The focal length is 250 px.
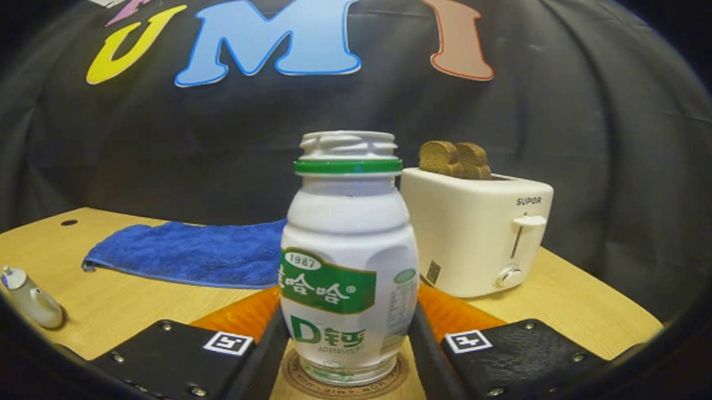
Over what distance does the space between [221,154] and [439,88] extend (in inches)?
16.64

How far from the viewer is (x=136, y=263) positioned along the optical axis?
0.653ft

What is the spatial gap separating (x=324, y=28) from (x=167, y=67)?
343 millimetres

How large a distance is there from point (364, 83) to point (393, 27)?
0.532 feet

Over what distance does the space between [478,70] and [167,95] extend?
0.64m

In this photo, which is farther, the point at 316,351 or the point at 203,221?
the point at 203,221

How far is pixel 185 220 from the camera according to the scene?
0.42 meters

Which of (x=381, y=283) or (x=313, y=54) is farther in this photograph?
(x=313, y=54)

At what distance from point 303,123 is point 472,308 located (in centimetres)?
37.9

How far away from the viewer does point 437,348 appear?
7.1cm

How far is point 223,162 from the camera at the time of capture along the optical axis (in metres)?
0.39

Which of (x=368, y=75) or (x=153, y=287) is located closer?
(x=153, y=287)

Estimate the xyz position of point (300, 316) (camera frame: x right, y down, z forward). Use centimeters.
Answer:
(-2.2, 5.6, 8.9)

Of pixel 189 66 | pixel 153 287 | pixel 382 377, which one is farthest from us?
pixel 189 66

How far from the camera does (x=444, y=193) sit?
0.819 feet

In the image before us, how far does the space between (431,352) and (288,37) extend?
1.620 feet

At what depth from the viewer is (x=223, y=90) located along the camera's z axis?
1.129 feet

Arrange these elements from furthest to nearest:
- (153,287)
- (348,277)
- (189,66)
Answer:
(189,66) > (153,287) > (348,277)

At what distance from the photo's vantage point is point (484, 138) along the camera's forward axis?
1.366ft

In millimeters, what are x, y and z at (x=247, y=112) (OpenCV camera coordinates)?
(-184, -175, 364)

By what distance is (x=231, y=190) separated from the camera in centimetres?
40.7

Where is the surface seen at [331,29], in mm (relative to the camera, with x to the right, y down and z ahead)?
(-32, -353, 326)

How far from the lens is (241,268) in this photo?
0.24 metres
